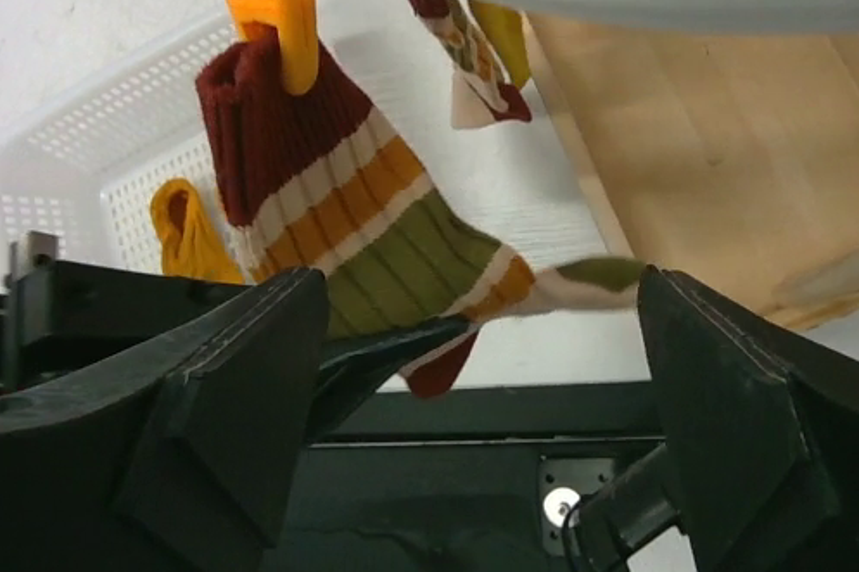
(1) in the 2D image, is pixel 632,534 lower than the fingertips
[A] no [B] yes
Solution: [B] yes
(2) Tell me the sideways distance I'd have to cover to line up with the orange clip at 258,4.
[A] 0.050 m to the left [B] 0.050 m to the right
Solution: [A] 0.050 m to the left
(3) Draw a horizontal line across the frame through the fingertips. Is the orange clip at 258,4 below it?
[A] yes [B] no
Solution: [B] no
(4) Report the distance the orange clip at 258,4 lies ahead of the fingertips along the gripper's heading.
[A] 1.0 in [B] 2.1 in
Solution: [B] 2.1 in
